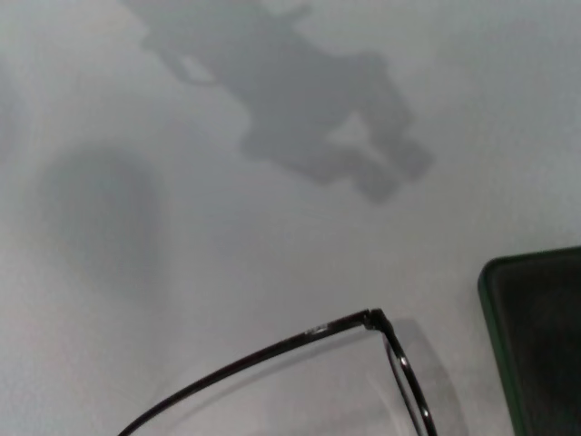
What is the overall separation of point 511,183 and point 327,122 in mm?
89

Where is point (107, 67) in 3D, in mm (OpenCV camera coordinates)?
(-101, -81, 297)

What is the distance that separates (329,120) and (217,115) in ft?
0.187

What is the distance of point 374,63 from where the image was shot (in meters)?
0.277

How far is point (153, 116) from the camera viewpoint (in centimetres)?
28.2

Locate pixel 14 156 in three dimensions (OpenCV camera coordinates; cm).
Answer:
(-14.4, -3.2, 28.4)

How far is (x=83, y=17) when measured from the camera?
31.2 centimetres

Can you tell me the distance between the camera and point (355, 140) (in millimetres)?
262

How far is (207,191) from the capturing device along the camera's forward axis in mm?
263

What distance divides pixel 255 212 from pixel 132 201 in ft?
0.202

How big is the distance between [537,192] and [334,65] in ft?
0.376

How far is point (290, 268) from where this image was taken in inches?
9.62

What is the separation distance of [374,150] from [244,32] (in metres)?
0.099

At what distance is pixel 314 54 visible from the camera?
0.283m

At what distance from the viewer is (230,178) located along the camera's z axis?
264 millimetres

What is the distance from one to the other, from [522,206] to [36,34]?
27.3 centimetres

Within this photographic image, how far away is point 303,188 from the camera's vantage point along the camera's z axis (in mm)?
257

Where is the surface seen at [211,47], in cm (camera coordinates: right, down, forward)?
(-4.5, -9.1, 29.3)
